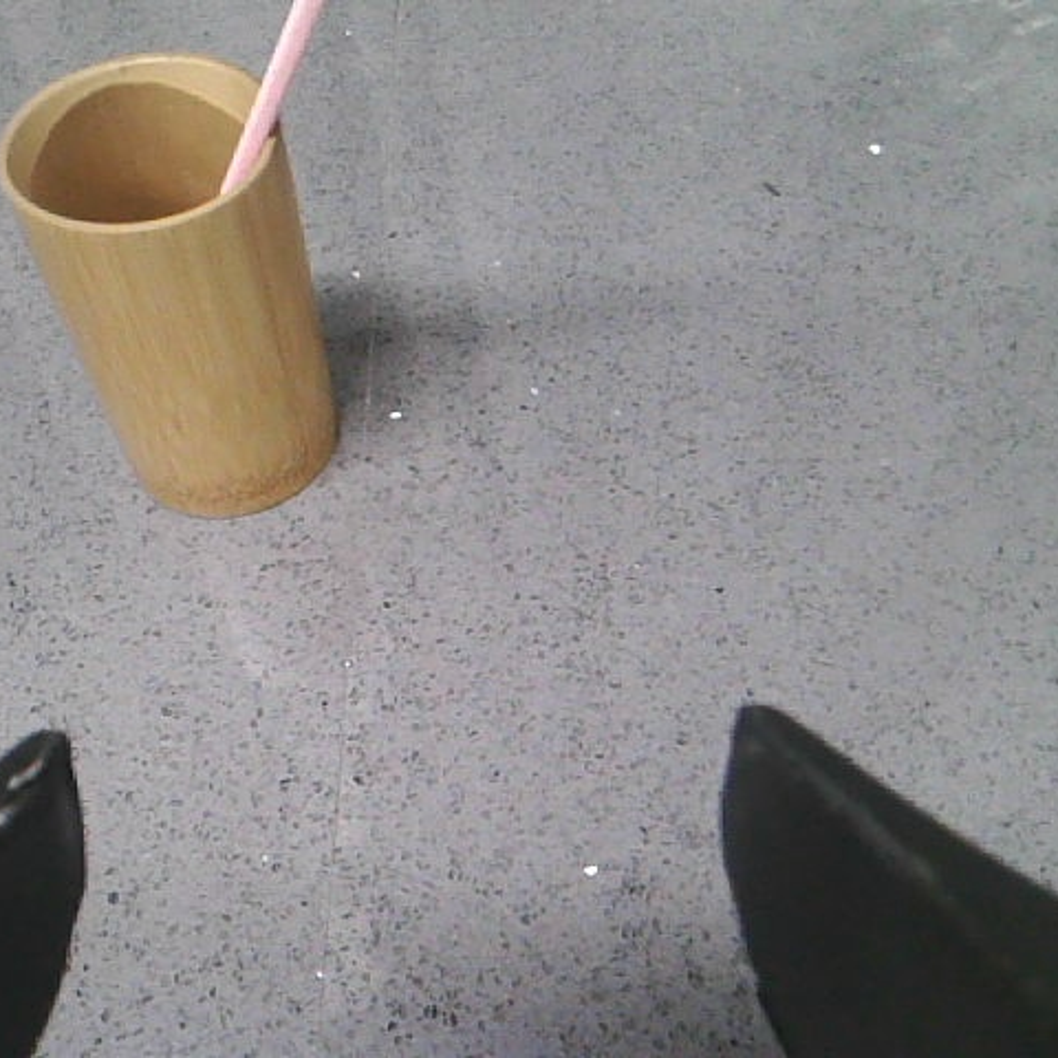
Question: If the cup near 177,285 were slid to the pale pink chopstick near 292,38, which way would it move in the image, down or up?
Answer: up

Question: The gripper's maximum opening is 10 centimeters. Is the cup near 177,285 narrow enough to go between the fingers?
Answer: yes

Question: Holding the camera still, in which sideways direction must the pale pink chopstick near 292,38 be moved to be centred in the image?
Answer: right

